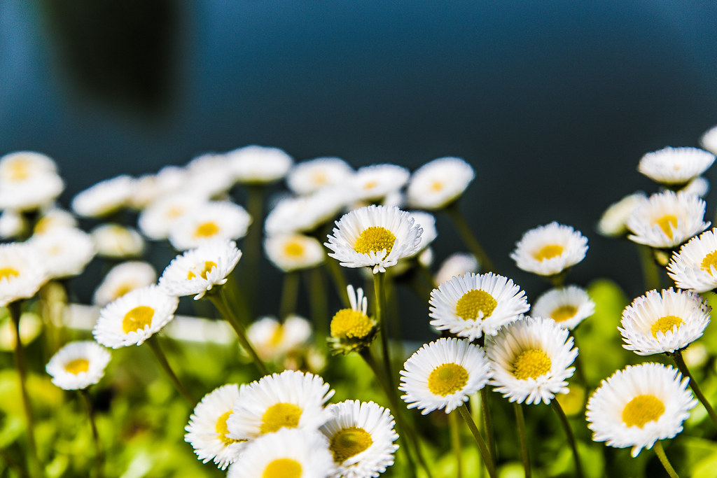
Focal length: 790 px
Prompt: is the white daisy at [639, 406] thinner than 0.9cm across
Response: No.

